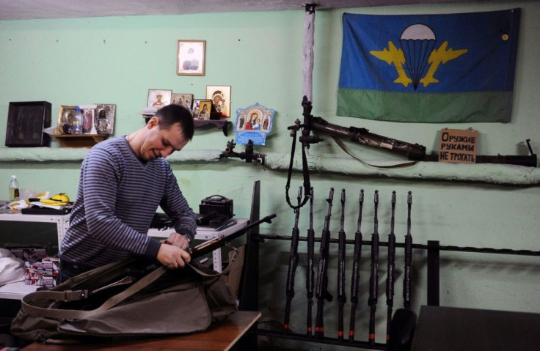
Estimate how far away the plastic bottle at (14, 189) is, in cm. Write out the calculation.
Edge pixels: (13, 175), (14, 201)
Physical span ≈ 17.9 cm
Span in pixels = √((14 − 13)² + (201 − 175)²) = 26 px
Focal length ≈ 490 px
Distance = focal length × physical span ÷ span in pixels = 490 × 17.9 ÷ 26 = 337.3 cm
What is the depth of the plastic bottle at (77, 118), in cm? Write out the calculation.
Edge pixels: (77, 106), (76, 134)
Physical span ≈ 19.5 cm
Span in pixels = √((77 − 76)² + (134 − 106)²) = 28 px
Distance = focal length × physical span ÷ span in pixels = 490 × 19.5 ÷ 28 = 341.2 cm
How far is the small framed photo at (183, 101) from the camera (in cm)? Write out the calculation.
Edge pixels: (171, 101), (193, 101)
Physical span ≈ 14.8 cm
Span in pixels = 193 − 171 = 22 px
Distance = focal length × physical span ÷ span in pixels = 490 × 14.8 ÷ 22 = 329.6 cm
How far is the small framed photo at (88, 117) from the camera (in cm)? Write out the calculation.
Edge pixels: (87, 104), (87, 134)
Physical span ≈ 20.6 cm
Span in pixels = 134 − 104 = 30 px
Distance = focal length × physical span ÷ span in pixels = 490 × 20.6 ÷ 30 = 336.5 cm
